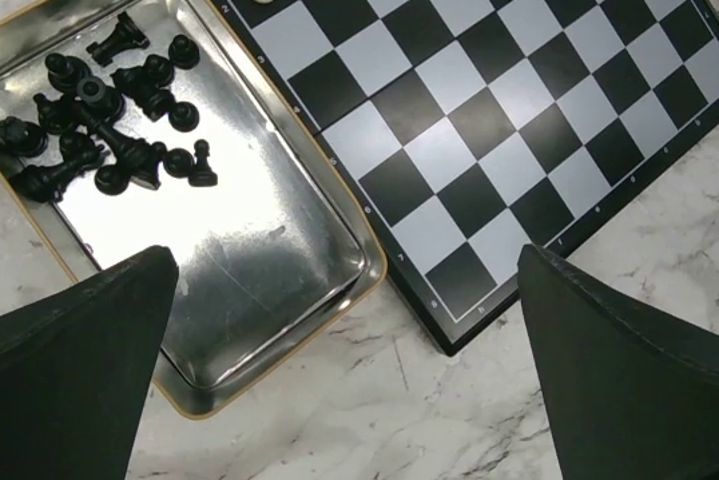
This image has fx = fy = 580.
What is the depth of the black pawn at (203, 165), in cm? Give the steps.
Actual size ≈ 2.4 cm
Opposite edges: (203, 139), (203, 186)
Apparent size = 186 - 139 = 47 px
Distance from the camera = focal length * actual size / apparent size = 580 * 2.4 / 47 = 29.6 cm
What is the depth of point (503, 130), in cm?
33.3
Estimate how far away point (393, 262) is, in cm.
31.2
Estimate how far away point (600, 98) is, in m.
0.352
